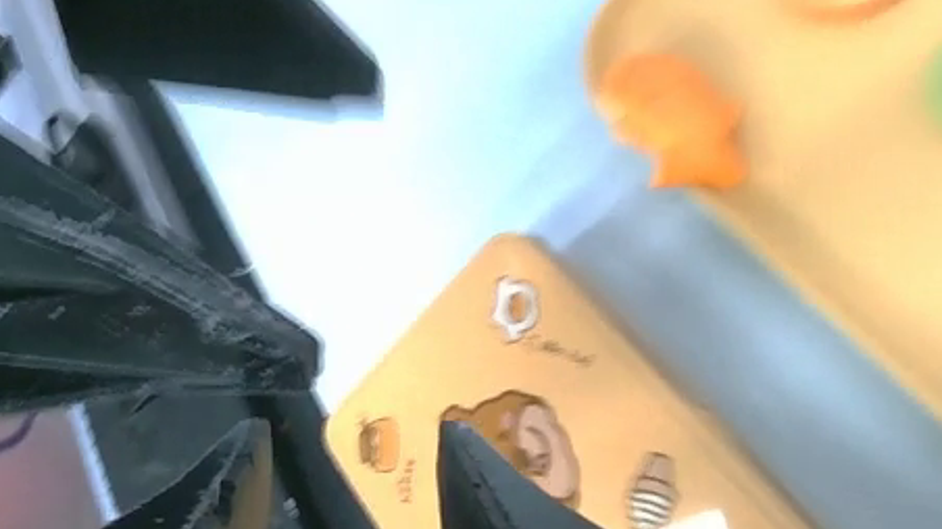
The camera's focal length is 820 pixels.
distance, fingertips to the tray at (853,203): 213 millimetres
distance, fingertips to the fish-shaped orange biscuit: 204 millimetres
